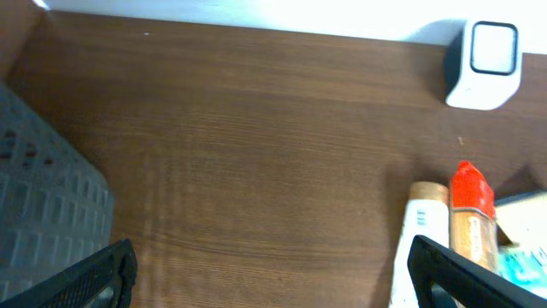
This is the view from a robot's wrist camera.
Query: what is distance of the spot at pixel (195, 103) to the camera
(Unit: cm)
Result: 47.6 cm
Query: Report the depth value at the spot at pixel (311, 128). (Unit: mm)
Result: 463 mm
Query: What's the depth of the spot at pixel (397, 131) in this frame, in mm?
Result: 464 mm
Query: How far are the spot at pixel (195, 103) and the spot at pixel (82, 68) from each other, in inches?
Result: 8.9 in
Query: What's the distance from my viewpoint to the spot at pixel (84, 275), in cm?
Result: 7.2 cm
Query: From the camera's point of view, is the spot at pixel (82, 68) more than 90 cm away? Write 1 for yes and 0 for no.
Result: 0
